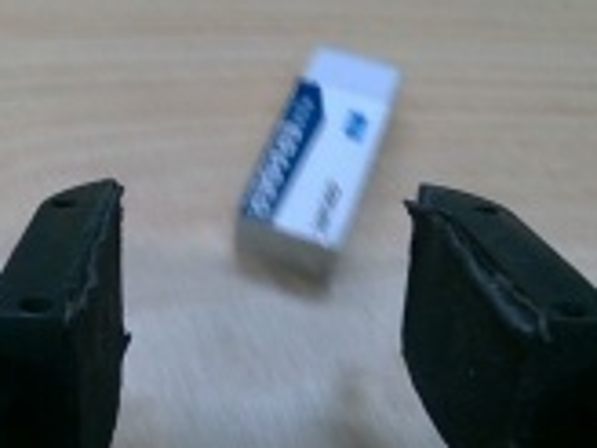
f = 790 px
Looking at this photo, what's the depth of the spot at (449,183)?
That's 15.2 centimetres.
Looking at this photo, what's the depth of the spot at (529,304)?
That's 7.8 centimetres.
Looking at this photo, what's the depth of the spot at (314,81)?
That's 14.8 centimetres.
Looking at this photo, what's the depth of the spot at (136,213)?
That's 14.1 centimetres.
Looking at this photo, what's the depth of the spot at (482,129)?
That's 16.0 centimetres.
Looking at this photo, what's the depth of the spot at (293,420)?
That's 12.4 centimetres.
